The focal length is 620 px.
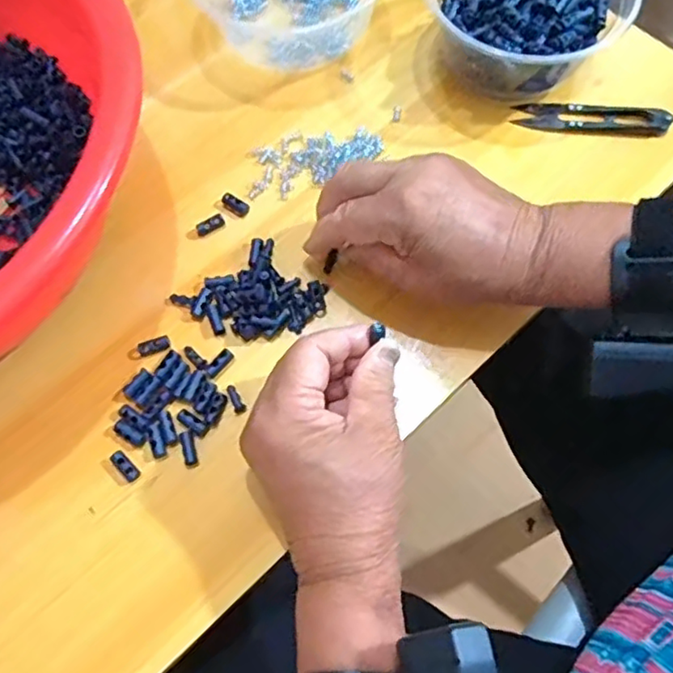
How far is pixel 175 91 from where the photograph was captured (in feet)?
1.421

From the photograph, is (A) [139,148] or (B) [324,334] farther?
(A) [139,148]

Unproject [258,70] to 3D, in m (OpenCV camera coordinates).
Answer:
(-0.056, -0.189, 0.440)

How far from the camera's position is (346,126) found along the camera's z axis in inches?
16.79

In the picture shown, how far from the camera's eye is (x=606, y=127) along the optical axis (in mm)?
416

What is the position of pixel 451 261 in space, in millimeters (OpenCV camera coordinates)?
(59, -38, 315)

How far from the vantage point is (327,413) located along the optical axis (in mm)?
294

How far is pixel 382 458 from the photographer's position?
283 millimetres

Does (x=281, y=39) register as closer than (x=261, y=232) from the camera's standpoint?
No

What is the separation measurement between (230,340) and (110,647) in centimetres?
17.4

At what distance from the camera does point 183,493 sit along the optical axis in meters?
0.339

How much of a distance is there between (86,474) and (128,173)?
20.0 cm

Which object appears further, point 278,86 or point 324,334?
point 278,86

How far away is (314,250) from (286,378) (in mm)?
109

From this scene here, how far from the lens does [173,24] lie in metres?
0.456

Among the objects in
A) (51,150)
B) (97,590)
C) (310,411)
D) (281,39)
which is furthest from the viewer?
(281,39)

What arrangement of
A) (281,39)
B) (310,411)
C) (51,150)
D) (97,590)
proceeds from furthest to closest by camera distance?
(281,39)
(51,150)
(97,590)
(310,411)

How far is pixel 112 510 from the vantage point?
0.338 meters

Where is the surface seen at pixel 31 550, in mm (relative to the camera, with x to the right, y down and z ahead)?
(-163, 114, 329)

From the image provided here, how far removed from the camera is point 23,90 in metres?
0.399

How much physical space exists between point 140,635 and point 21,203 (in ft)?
0.901

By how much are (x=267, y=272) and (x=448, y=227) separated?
119mm

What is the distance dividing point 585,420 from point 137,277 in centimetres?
30.1
